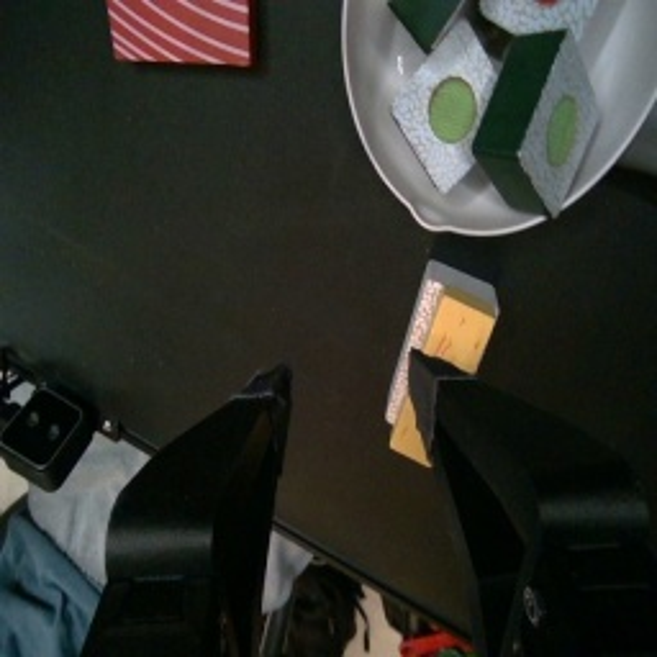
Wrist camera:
### Say how much deeper the table at pixel 183,234 sits than the egg sushi at pixel 458,327. Report lengths in centimetres.
6.5 centimetres

